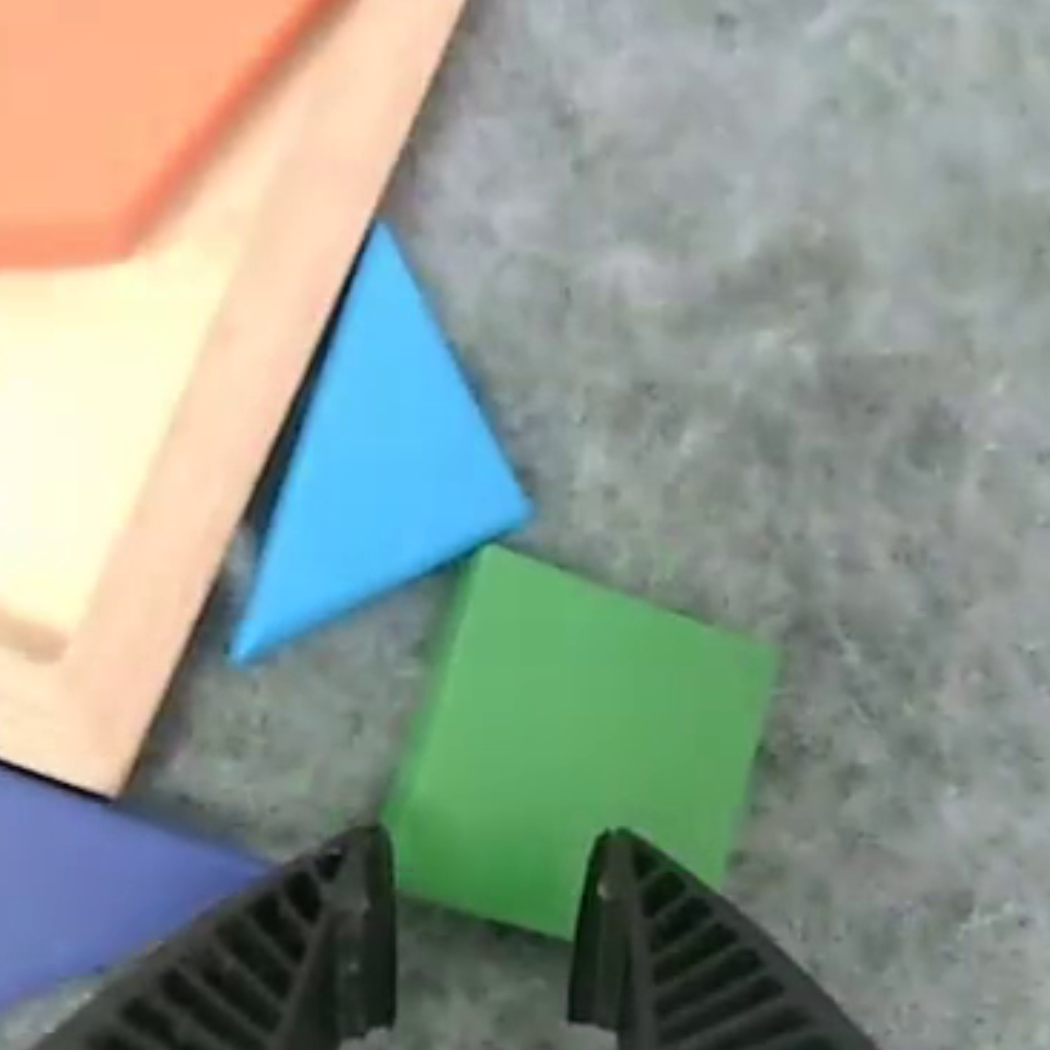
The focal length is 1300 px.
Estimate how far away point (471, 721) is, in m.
0.13
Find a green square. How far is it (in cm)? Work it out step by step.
Pixel: (586, 710)
Endpoints: (525, 926), (635, 600)
Span in pixels = sqrt((635 - 525)^2 + (926 - 600)^2) = 344 px
Physical span ≈ 3.5 cm
Depth = focal length * physical span / span in pixels = 1300 * 3.5 / 344 = 13.2 cm
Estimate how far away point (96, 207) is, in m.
0.13
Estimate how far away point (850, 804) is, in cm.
15.1
